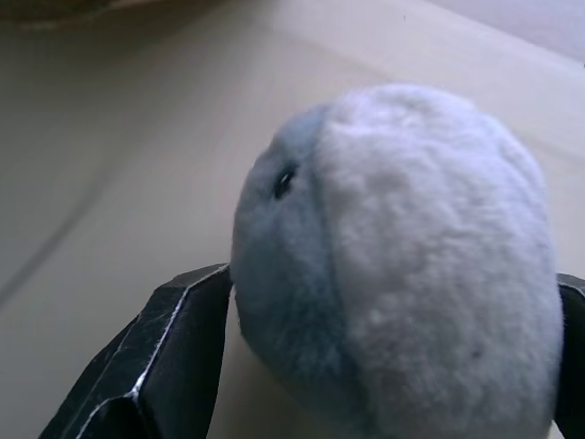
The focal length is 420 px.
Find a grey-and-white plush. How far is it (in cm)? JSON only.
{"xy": [400, 264], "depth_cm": 6.4}
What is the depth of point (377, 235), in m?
0.065
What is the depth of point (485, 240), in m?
0.065
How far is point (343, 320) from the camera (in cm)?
6.6
